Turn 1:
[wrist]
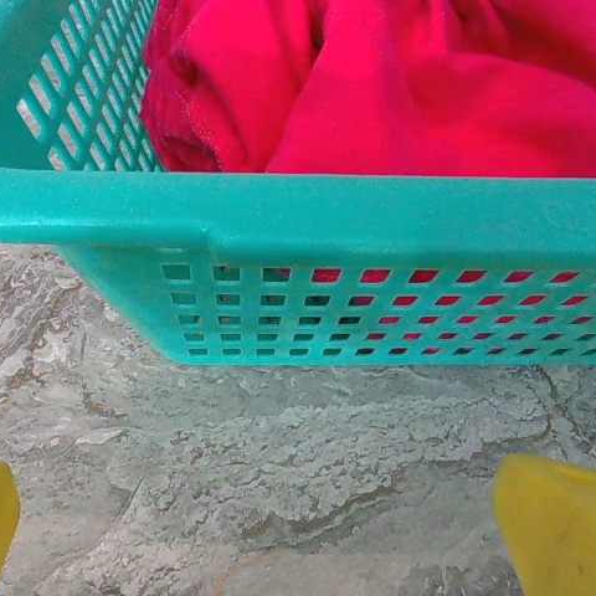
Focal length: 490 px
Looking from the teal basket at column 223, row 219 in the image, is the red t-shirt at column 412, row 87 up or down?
up

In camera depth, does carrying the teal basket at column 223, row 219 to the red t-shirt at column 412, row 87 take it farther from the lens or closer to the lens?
farther

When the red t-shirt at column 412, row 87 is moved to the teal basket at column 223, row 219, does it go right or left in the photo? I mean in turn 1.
left

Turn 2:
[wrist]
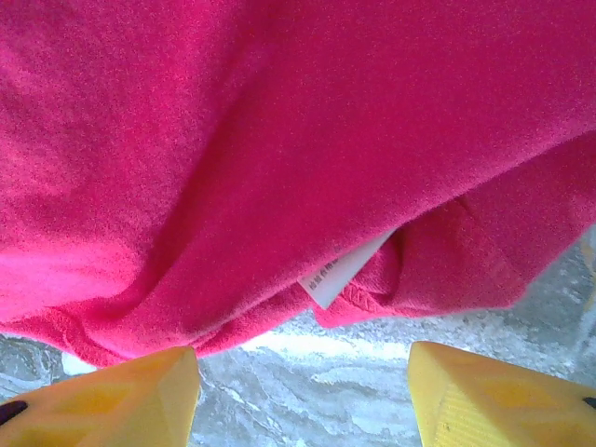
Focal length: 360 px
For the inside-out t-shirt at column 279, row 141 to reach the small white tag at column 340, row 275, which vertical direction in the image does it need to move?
down

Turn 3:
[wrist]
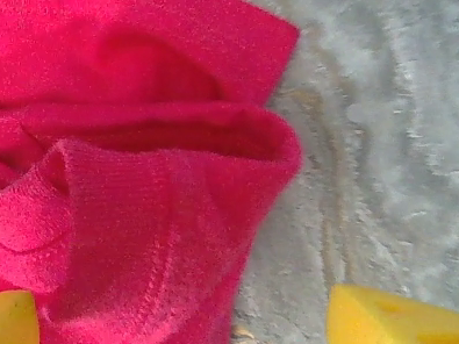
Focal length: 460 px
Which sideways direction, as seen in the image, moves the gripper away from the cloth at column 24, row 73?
right

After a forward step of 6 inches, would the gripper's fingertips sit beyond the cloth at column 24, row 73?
yes

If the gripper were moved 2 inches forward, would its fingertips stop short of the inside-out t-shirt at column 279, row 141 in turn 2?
no

